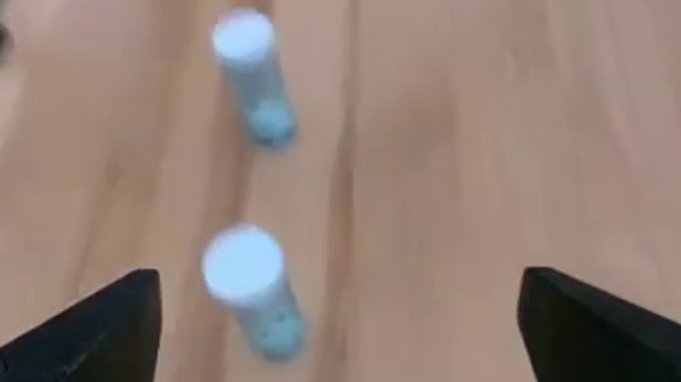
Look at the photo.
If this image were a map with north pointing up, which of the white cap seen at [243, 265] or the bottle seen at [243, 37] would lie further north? The bottle.
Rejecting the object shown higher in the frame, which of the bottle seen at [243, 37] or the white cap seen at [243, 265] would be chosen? The white cap.
